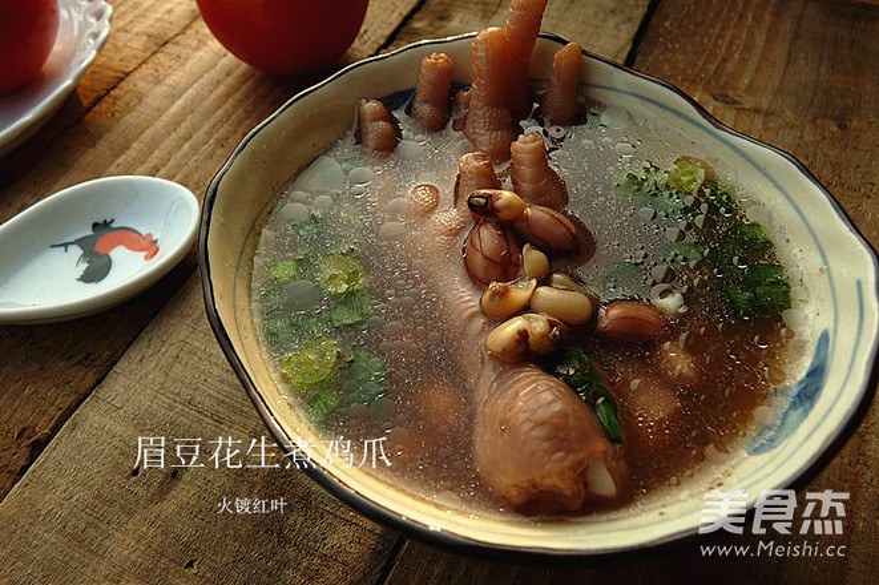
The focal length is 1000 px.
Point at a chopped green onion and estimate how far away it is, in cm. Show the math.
Location: (587, 387)
Endpoints: (559, 351), (621, 442)
Span in the image = √((621 - 559)² + (442 - 351)²) = 110 px
True span ≈ 2.2 cm
Depth = focal length · true span / span in the image = 1000 · 2.2 / 110 = 20.0 cm
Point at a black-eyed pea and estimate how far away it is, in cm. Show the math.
Location: (563, 305)
Endpoints: (532, 295), (591, 313)
Span in the image = √((591 - 532)² + (313 - 295)²) = 62 px
True span ≈ 1.3 cm
Depth = focal length · true span / span in the image = 1000 · 1.3 / 62 = 21.0 cm
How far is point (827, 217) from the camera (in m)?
0.217
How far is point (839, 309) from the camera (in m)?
0.207
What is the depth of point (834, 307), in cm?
20.9
